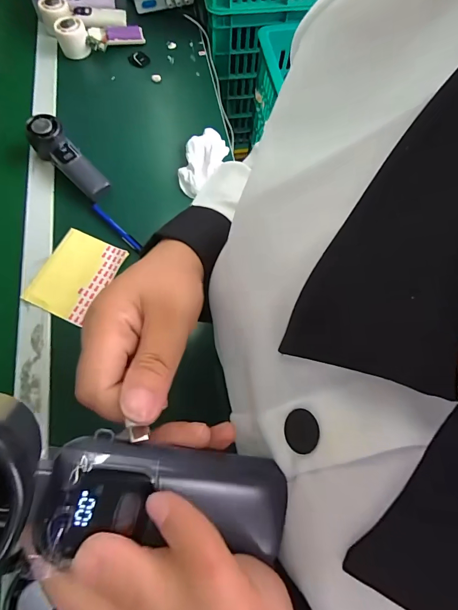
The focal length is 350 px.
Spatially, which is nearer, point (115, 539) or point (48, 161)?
point (115, 539)

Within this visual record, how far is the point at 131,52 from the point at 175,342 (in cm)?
70.1

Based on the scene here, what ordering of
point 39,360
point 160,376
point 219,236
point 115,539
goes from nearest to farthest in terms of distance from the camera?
point 115,539 < point 160,376 < point 219,236 < point 39,360

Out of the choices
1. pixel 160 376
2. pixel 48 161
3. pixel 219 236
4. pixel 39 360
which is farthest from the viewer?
pixel 48 161

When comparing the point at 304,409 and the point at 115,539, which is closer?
the point at 115,539

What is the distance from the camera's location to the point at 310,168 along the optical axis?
0.170 m

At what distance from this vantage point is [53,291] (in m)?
0.477

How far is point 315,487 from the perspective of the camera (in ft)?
0.552

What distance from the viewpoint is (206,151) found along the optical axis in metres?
0.528

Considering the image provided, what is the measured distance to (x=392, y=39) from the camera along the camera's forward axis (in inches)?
5.47

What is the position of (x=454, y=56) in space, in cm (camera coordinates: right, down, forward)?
(9.3, -10.3, 13.0)

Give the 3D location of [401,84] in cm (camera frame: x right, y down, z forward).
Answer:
(7.8, -10.0, 14.3)

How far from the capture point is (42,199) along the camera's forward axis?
50.6 centimetres

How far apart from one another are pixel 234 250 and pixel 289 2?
2.252 feet

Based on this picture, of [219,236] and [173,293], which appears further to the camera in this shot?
[219,236]

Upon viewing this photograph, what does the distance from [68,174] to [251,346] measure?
45.7cm

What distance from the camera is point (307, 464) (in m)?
0.173

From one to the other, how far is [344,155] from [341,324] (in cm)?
8.1

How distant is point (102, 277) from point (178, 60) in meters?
0.466

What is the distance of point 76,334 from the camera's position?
46.3cm

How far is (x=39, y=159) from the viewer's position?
0.528m

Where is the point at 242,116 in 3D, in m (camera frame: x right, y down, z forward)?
(0.035, -0.502, 0.842)

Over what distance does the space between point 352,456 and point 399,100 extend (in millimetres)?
156
